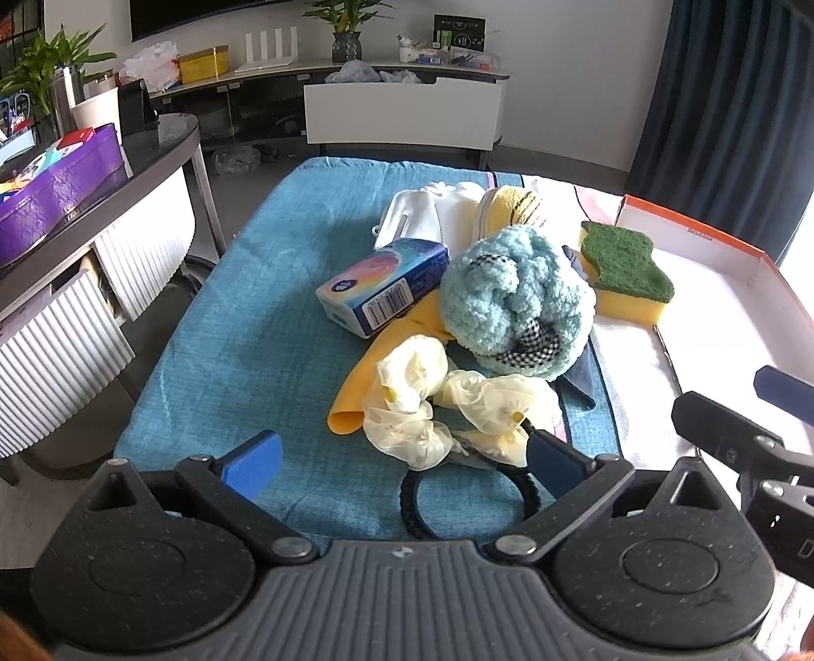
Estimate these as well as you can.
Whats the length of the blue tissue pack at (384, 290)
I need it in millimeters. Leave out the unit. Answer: 82
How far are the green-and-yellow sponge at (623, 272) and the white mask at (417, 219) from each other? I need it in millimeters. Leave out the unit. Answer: 169
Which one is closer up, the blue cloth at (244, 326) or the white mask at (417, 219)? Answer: blue cloth
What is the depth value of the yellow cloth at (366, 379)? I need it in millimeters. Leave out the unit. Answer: 184
